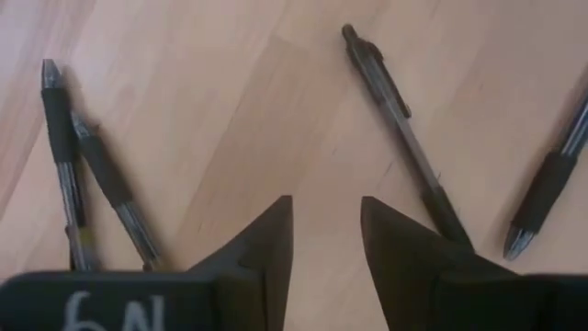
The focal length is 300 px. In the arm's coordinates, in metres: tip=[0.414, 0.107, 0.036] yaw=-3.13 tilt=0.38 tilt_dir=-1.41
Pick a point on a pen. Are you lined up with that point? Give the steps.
Pen: pixel (548, 184)
Going straight down, the gripper lands at: (319, 203)
Gap right in the picture: about 0.108 m
Gap up in the picture: about 0.010 m
Picture right, in the arm's axes = (cos(yaw), sin(yaw)) = (cos(-3.13), sin(-3.13)) = (-1.000, -0.012)
Picture up, in the arm's axes = (-sin(yaw), cos(yaw)) = (0.012, -1.000)
Move = gap right * picture right + gap up * picture up = 0.108 * (-1.000, -0.012) + 0.010 * (0.012, -1.000) = (-0.108, -0.011) m
Goal = tip + move = (0.414, 0.107) + (-0.108, -0.011) = (0.306, 0.096) m
Length of the move = sqrt((-0.108)^2 + (-0.011)^2) = 0.109 m
Lined up (within 0.02 m)? 0.109 >= 0.02, so no
